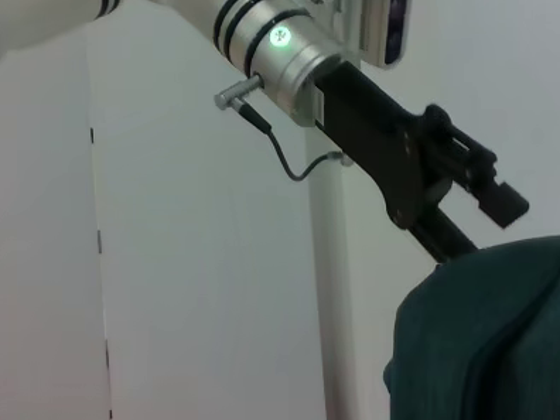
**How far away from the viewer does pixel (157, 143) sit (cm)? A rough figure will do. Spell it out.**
One hundred thirty-five centimetres.

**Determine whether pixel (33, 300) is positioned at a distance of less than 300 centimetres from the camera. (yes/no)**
Yes.

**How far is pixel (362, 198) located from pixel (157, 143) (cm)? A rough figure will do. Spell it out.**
Thirty-five centimetres.

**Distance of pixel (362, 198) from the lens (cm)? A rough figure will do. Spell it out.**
One hundred twenty-two centimetres.

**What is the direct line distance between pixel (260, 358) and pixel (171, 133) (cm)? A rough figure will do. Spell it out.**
Thirty-eight centimetres.

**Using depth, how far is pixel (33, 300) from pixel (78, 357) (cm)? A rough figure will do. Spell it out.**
Eleven centimetres.

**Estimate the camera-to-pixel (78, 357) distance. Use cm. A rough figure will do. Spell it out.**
One hundred thirty-eight centimetres.

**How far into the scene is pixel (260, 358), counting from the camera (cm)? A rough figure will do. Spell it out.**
One hundred thirty-seven centimetres.

